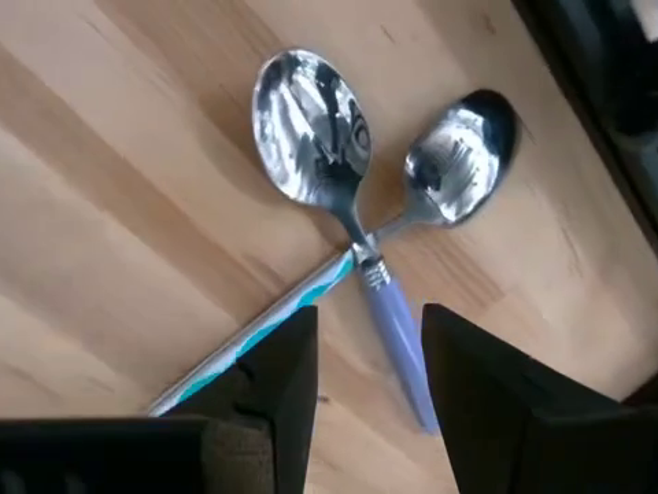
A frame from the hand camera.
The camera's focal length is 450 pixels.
Prompt: the depth at pixel (243, 316)? Answer in a sentence.
Response: I'd estimate 16.4 centimeters.

Prompt: Could you tell me how far apart pixel (71, 313) and pixel (47, 148) really are? Tell me briefly.
Response: 5.5 centimeters or so.

Prompt: So how far away from us is pixel (176, 325) in this picture? Answer in a sentence.
Response: The camera is 16.0 centimeters from pixel (176, 325).

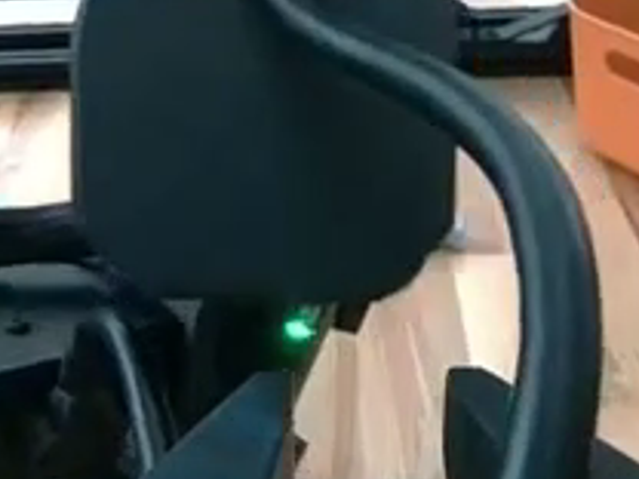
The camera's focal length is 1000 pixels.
Prompt: the depth at pixel (161, 385)? Answer in a sentence.
Response: I'd estimate 18.8 centimeters.

Prompt: Could you tell me how far apart pixel (161, 385) and pixel (397, 342) really are? Tell me briefly.
Response: 22.7 centimeters or so.

Prompt: So how far away from us is pixel (622, 363) in this picture? Answer in a sentence.
Response: The camera is 39.0 centimeters from pixel (622, 363).

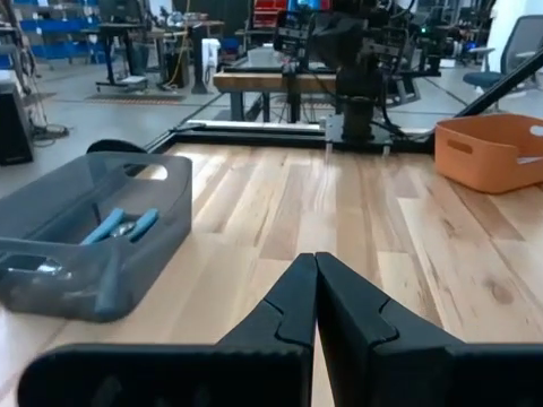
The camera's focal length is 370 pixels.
Prompt: the depth at pixel (279, 217)? Answer in a sentence.
Response: I'd estimate 47.1 centimeters.

Prompt: Could you tell me how far apart pixel (135, 96) and pixel (149, 233) really are? Tell me briefly.
Response: 549.9 centimeters or so.

Prompt: So how far away from us is pixel (135, 96) in this picture? Answer in a sentence.
Response: The camera is 528.9 centimeters from pixel (135, 96).

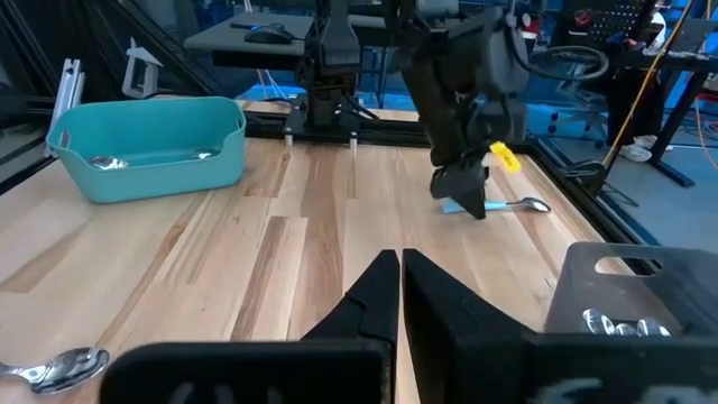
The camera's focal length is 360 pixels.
Prompt: the depth at pixel (666, 199)? Answer in a sentence.
Response: I'd estimate 233.1 centimeters.

Prompt: Could you tell me how far apart pixel (666, 199) and pixel (10, 128) really are? Tell me briefly.
Response: 306.3 centimeters or so.

Prompt: So how far away from us is pixel (10, 128) in this picture? Answer in a sentence.
Response: The camera is 56.7 centimeters from pixel (10, 128).

